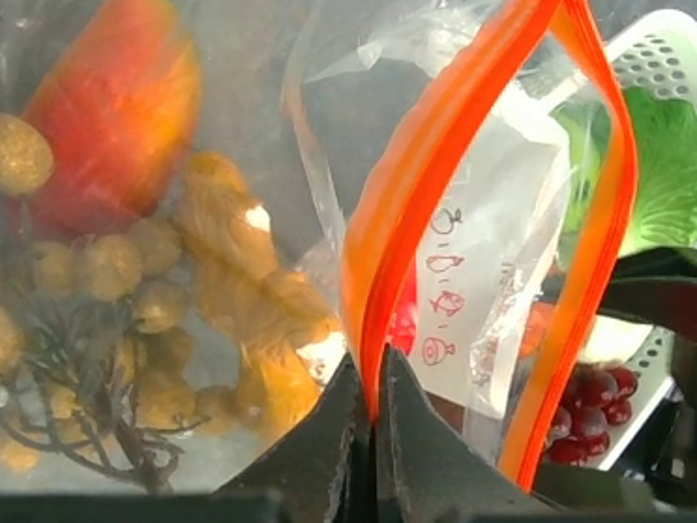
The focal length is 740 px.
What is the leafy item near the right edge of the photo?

It is a green leafy vegetable that looks like lettuce or cabbage.

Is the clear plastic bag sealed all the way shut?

No, it's open.

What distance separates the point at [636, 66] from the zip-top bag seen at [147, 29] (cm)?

approximately 32.7 centimetres

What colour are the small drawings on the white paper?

The drawings are mostly red, with a darker one at the top.

